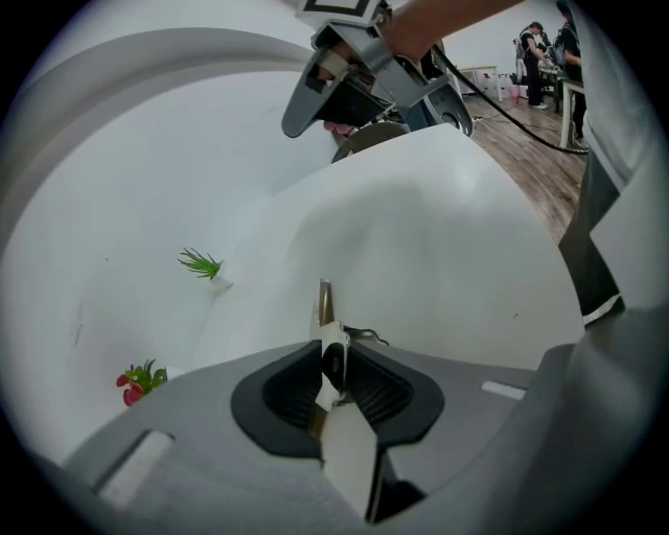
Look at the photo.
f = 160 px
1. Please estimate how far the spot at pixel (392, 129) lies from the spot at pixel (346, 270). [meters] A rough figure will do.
The distance is about 1.09 meters.
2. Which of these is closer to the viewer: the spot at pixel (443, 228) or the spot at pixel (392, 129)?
The spot at pixel (443, 228) is closer to the camera.
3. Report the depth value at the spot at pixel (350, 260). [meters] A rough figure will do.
I'd say 0.19 meters.
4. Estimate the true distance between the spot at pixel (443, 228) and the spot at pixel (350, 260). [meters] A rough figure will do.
0.12 meters or so.
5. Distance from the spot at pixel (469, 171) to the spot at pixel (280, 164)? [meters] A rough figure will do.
~0.71 meters
